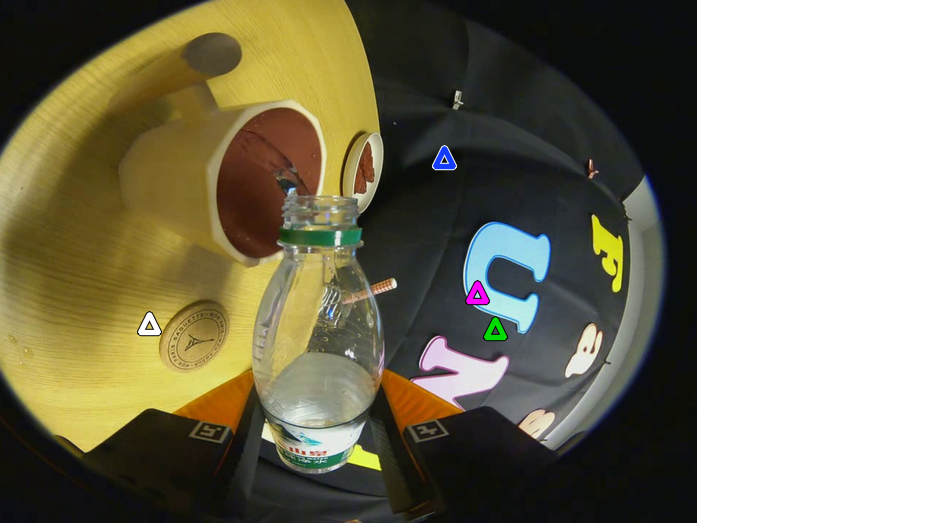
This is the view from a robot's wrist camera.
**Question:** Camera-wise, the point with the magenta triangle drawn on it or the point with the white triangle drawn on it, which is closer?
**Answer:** It's the point with the white triangle drawn on it.

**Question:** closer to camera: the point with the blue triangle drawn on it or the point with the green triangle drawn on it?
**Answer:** That's the point with the green triangle drawn on it.

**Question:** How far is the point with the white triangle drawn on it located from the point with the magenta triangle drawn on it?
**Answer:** Roughly 65.8 cm.

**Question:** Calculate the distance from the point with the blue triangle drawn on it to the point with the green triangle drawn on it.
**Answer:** Around 60.9 cm.

